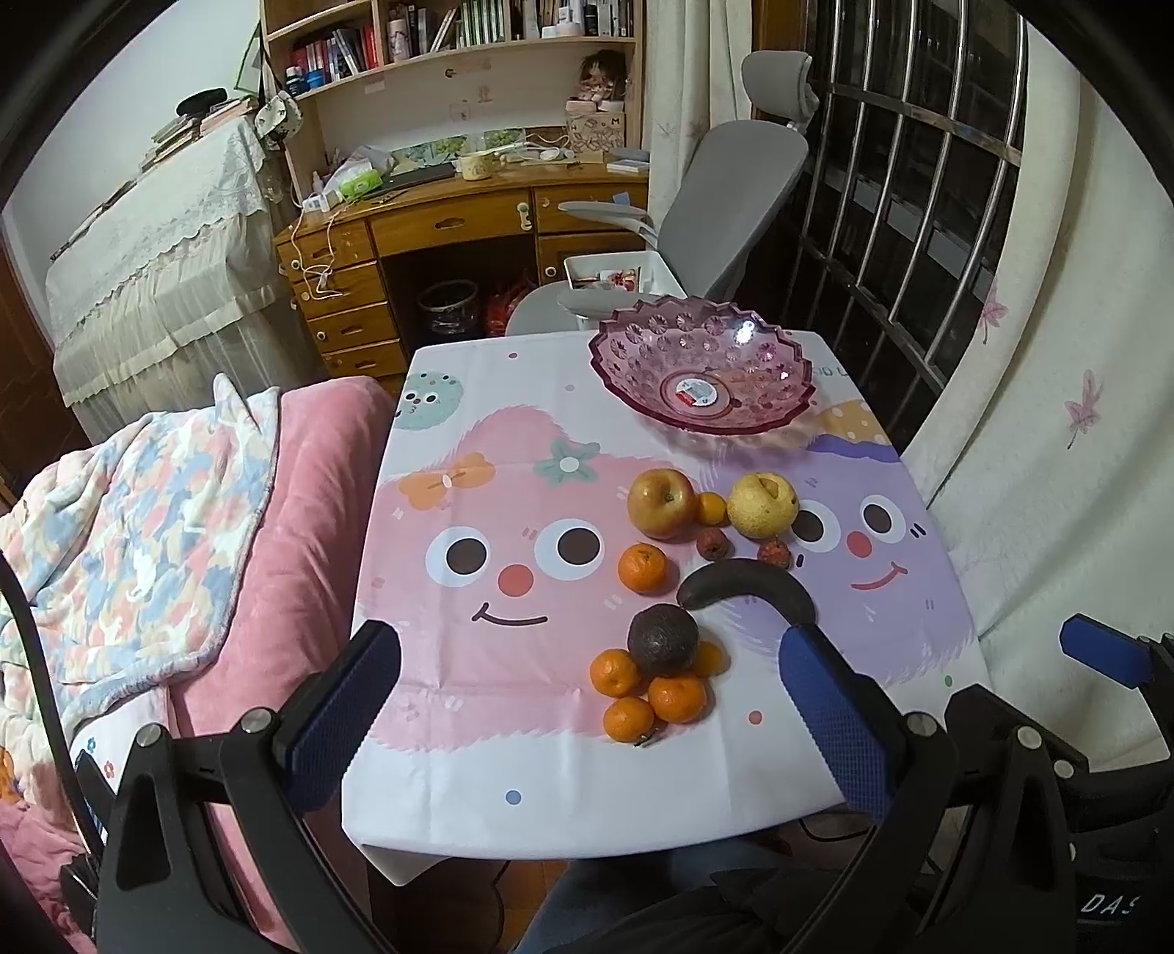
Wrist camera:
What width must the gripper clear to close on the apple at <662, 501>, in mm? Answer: roughly 63 mm
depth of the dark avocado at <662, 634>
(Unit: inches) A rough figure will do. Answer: About 13 in.
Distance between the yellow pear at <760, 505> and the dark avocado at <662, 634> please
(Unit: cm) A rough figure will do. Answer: Around 16 cm.
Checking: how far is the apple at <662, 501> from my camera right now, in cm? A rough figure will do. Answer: It's 40 cm away.
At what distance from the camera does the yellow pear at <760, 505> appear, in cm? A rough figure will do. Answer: It's about 39 cm away.
